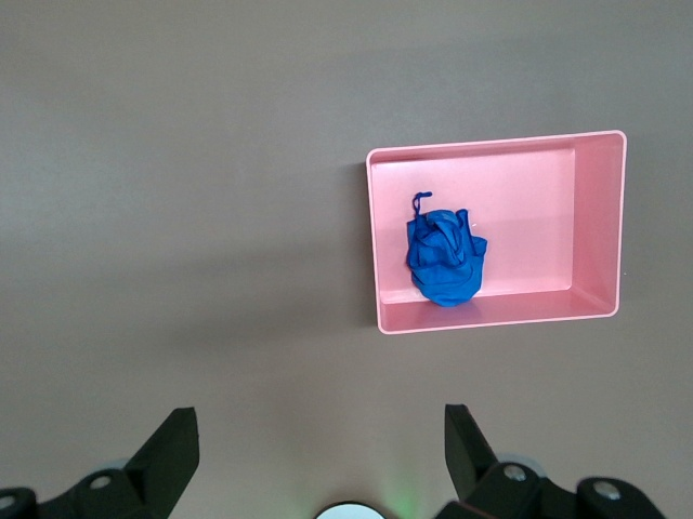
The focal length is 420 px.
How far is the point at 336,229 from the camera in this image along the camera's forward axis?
62.6 cm

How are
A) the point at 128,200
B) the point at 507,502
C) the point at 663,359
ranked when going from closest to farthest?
the point at 507,502
the point at 128,200
the point at 663,359

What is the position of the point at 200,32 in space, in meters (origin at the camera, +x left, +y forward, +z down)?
(0.203, 0.570, -0.314)

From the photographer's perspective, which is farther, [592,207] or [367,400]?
[367,400]

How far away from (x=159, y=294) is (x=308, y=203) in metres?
0.271

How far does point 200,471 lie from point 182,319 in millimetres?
276

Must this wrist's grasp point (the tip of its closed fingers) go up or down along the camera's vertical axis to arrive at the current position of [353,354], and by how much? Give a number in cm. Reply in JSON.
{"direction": "down", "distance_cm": 8.8}

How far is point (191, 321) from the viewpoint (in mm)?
656

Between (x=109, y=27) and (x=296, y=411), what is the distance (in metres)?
0.628

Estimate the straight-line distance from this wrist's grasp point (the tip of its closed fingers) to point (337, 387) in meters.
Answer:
0.535

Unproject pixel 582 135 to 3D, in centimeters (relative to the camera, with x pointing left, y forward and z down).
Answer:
(-28.9, 51.5, -15.6)

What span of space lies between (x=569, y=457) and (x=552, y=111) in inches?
22.25

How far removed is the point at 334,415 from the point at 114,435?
0.371 m

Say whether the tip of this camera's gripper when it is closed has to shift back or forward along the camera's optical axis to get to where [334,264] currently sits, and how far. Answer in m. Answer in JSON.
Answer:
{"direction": "forward", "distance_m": 0.473}

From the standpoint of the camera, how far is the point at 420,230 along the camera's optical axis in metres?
0.618

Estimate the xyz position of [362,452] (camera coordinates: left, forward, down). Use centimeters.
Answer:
(-2.2, 70.3, 32.3)

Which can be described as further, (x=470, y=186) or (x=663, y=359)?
(x=663, y=359)

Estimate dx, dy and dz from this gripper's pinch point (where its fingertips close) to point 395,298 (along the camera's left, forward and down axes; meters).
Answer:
(-0.083, 0.487, -0.001)

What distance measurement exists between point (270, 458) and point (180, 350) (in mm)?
239

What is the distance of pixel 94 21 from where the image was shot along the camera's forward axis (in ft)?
1.861

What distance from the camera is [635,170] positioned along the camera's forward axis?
606 millimetres

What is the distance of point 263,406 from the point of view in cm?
68.5

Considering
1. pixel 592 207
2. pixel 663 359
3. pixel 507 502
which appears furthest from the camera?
pixel 663 359

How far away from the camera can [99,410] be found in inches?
27.05

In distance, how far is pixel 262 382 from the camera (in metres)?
0.677

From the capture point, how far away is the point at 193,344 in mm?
663

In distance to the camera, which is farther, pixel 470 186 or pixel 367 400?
pixel 367 400
